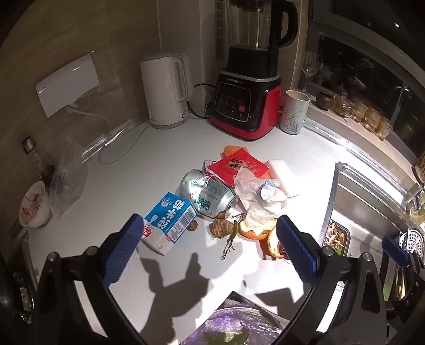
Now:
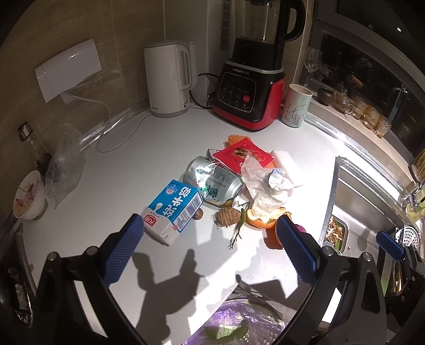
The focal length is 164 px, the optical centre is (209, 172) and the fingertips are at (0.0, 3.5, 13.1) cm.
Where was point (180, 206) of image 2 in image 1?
[173, 219]
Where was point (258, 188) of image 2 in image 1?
[251, 199]
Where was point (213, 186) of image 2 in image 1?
[207, 199]
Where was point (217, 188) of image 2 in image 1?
[210, 200]
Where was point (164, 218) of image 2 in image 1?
[158, 230]
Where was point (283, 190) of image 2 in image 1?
[276, 202]
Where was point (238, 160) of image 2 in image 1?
[232, 172]
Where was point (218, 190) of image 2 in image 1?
[210, 202]
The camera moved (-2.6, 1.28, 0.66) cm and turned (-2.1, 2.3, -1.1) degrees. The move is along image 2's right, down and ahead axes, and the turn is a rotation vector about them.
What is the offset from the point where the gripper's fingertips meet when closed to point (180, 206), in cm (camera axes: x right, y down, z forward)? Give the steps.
Same point in image 1: (173, 219)
Lens distortion: too large to triangulate
Depth ~ 26.2 cm
Right of the camera ~ -4.8 cm
Down from the camera ~ 5.6 cm
From the fingertips = (right, down, depth) - fingertips = (-4.8, 5.6, 26.2) - (0.0, 3.5, 13.1) = (-4.8, 2.1, 13.1) cm
If I closed now, would that point be between the fingertips? no
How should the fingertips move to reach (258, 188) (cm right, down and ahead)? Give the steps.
Same point in image 1: (251, 199)
Lens distortion: small
Corrected for the turn = (251, 199) rotated by (2.1, -2.3, 1.1) degrees = (243, 193)
Shift in x = 243 - 258 = -15 px
Pixels from centre = 243 - 209 = 34 px
Depth = (focal length * move right - pixels from centre * move ahead) / shift = (164 * (-2.6) - 34 * 0.66) / (-15) = (-426.4 - 22.44) / (-15) = -448.84 / (-15) = 29.9 cm
Right of the camera ~ 9.1 cm
Down from the camera ~ 2.9 cm
From the fingertips = (right, down, depth) - fingertips = (9.1, 2.9, 29.9) - (0.0, 3.5, 13.1) = (9.1, -0.6, 16.8) cm
If I closed now, would that point be between the fingertips? no
